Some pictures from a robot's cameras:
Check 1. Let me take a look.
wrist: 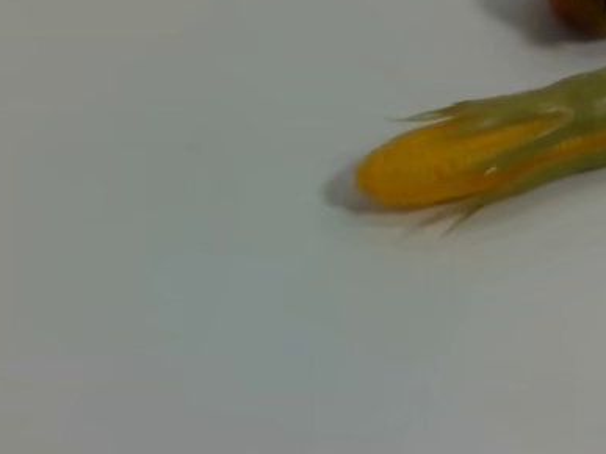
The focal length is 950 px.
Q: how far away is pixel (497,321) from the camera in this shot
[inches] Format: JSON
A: {"value_in": 15.7}
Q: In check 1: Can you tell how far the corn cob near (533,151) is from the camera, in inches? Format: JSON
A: {"value_in": 16.5}
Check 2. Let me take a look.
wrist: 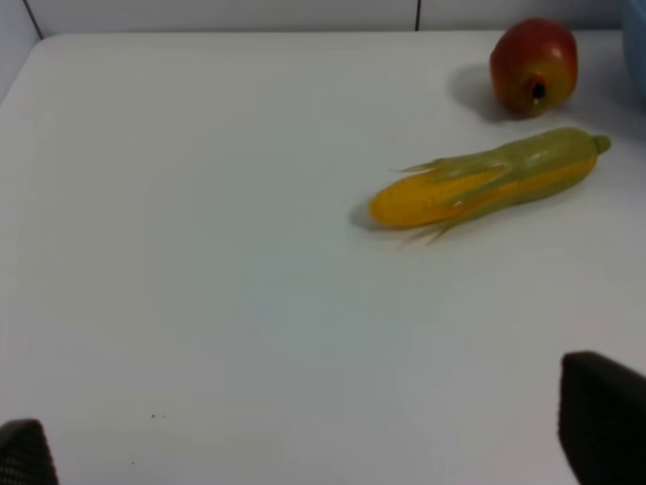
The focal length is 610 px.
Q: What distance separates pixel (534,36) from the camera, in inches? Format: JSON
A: {"value_in": 18.5}
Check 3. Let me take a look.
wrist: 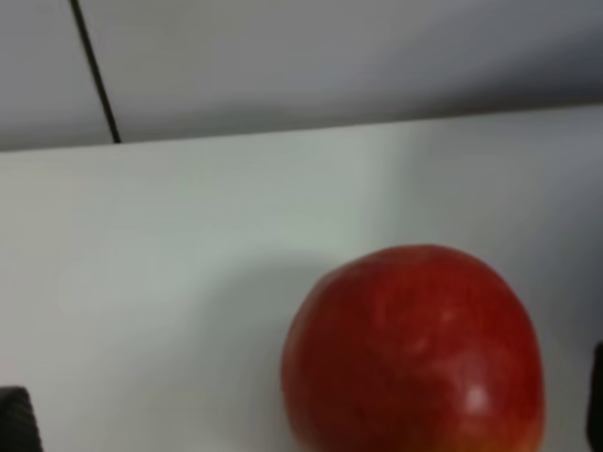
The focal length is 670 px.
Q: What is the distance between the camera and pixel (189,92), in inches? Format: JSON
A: {"value_in": 11.2}
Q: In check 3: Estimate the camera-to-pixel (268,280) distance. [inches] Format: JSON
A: {"value_in": 9.2}
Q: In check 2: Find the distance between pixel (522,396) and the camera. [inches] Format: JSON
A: {"value_in": 13.9}
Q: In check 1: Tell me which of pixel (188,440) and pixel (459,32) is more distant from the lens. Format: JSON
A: {"value": "pixel (459,32)"}
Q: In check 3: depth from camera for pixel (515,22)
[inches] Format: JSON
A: {"value_in": 11.3}
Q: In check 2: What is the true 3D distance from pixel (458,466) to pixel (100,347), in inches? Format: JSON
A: {"value_in": 8.7}
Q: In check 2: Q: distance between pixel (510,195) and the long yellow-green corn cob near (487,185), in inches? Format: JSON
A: {"value_in": 0.9}
